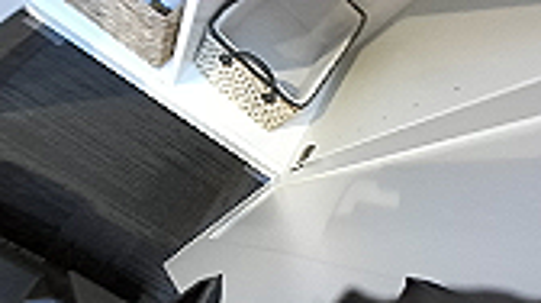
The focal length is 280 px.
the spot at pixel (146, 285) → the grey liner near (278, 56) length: 0.658m
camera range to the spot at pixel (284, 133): 0.778m
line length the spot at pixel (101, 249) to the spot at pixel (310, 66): 0.690m
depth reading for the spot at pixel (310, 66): 0.721m
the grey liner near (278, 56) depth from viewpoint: 0.700m
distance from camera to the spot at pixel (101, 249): 0.678m
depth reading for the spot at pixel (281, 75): 0.701m
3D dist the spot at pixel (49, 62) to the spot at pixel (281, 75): 0.595m
